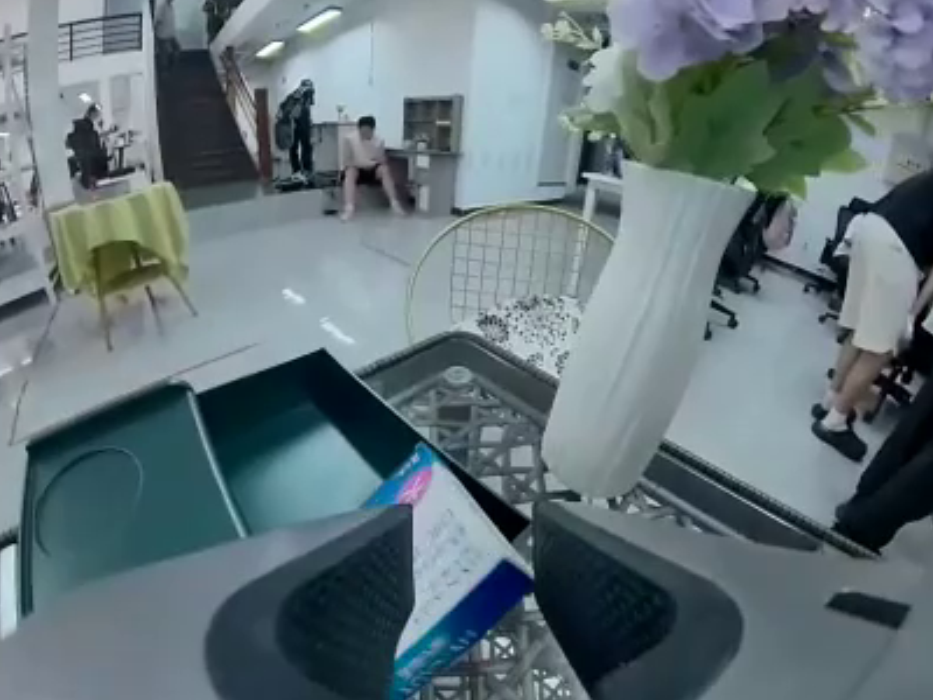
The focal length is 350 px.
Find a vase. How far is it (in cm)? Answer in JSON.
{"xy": [640, 318], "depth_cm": 18.5}
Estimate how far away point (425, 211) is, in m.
3.702
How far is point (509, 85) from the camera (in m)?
3.470
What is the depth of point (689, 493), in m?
0.276
